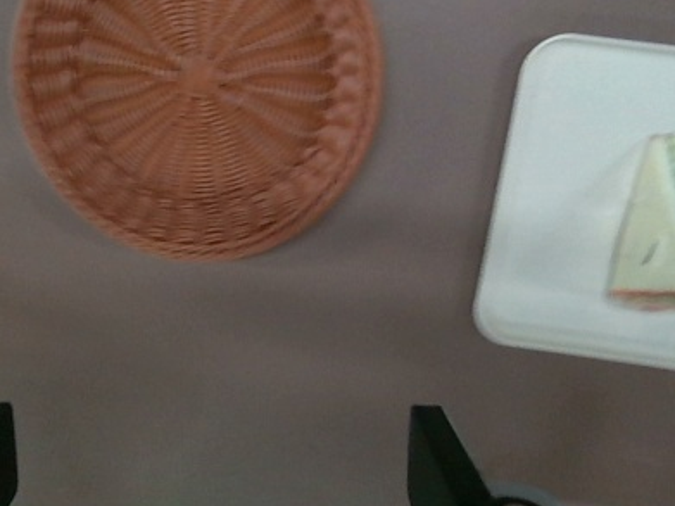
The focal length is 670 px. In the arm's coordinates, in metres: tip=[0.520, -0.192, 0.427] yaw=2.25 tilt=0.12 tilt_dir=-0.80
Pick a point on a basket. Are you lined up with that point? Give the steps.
Basket: pixel (197, 66)
Going straight down, the gripper lands at: (304, 181)
Gap right in the image ≈ -0.091 m
Gap up in the image ≈ 0.093 m
Image right, in the arm's axes = (cos(yaw), sin(yaw)) = (cos(2.25), sin(2.25)) = (-0.628, 0.778)
Image up, in the arm's axes = (-sin(yaw), cos(yaw)) = (-0.778, -0.628)
Move = gap right * image right + gap up * image up = -0.091 * (-0.628, 0.778) + 0.093 * (-0.778, -0.628) = (-0.015, -0.129) m
Goal = tip + move = (0.520, -0.192) + (-0.015, -0.129) = (0.505, -0.321) m
Length of the move = sqrt((-0.015)^2 + (-0.129)^2) = 0.130 m
Lined up (within 0.02 m)? 0.130 >= 0.02, so no
